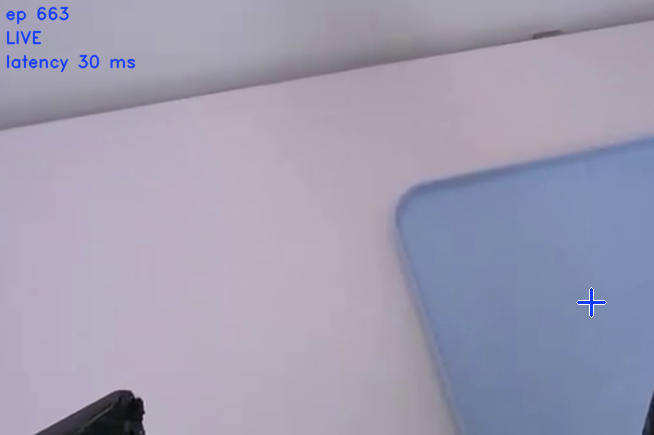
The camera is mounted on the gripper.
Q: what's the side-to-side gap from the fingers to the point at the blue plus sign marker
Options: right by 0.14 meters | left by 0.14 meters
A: right by 0.14 meters
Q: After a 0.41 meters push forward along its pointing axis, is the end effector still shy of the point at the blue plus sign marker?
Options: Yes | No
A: No
